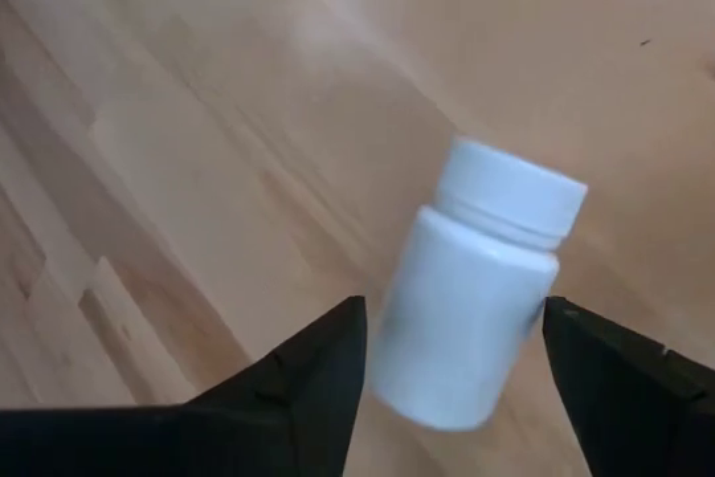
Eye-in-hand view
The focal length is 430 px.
TCP correction for the white pill bottle located at (479, 265): right by 0.002 m / up by 0.017 m
the white cap located at (506, 194) separation from fingertips: 0.033 m
